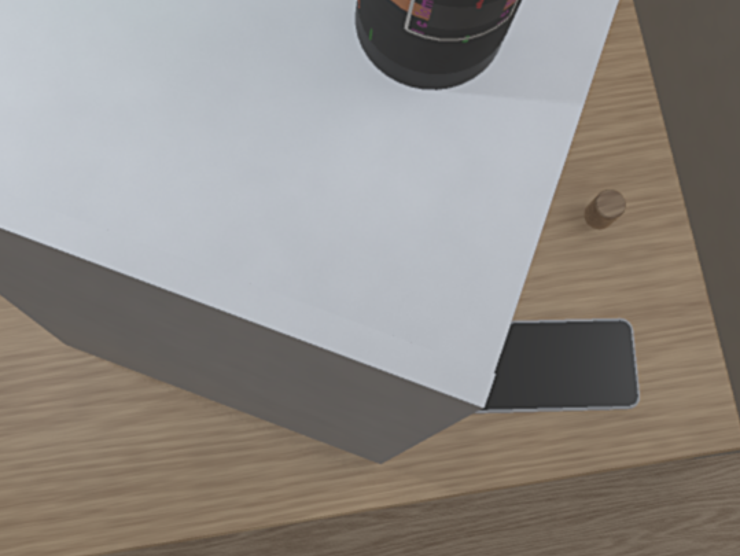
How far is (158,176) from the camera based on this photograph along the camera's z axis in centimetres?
38.5

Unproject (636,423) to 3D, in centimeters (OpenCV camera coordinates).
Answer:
(20.9, 11.4, 81.0)

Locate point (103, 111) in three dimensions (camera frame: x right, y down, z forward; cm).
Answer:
(-10.4, -6.5, 38.9)

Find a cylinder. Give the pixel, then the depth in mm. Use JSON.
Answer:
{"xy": [604, 209], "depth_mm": 813}

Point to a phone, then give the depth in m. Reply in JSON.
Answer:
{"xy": [566, 367], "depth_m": 0.808}

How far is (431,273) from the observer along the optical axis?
385 mm

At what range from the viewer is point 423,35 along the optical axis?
35.8 centimetres

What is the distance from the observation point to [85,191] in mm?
381

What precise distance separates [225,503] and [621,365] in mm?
328

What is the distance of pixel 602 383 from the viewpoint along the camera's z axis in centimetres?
80.7

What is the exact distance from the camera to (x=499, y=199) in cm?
39.4

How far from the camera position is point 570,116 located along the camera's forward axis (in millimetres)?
404

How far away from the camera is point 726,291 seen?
4.865 feet
